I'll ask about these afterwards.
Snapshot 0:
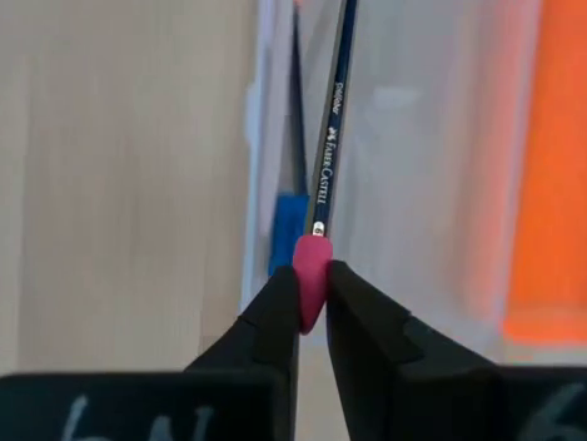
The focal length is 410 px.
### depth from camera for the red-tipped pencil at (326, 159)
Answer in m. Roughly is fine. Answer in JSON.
{"answer_m": 0.12}

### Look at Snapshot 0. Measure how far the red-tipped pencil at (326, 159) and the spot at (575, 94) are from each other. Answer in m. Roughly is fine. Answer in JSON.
{"answer_m": 0.21}

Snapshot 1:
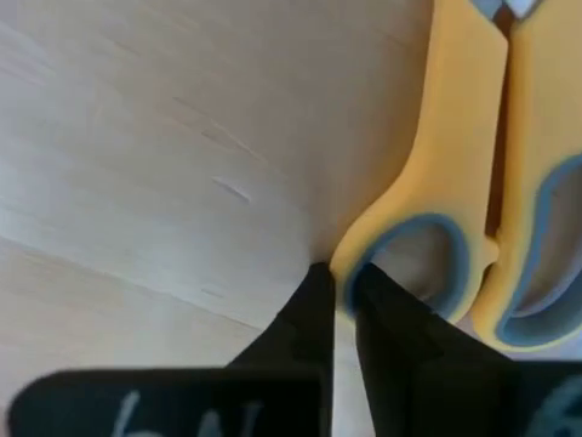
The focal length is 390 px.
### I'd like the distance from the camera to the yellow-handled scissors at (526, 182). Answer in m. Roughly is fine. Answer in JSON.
{"answer_m": 0.08}

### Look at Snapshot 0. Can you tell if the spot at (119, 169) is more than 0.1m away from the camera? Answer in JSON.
{"answer": true}

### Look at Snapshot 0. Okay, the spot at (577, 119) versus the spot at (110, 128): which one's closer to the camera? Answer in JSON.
{"answer": "spot at (110, 128)"}

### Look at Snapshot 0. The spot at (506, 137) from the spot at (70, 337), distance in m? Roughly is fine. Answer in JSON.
{"answer_m": 0.26}

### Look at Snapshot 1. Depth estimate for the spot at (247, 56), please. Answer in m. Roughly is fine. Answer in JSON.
{"answer_m": 0.07}

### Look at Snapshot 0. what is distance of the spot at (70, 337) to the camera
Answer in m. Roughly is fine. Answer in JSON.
{"answer_m": 0.21}

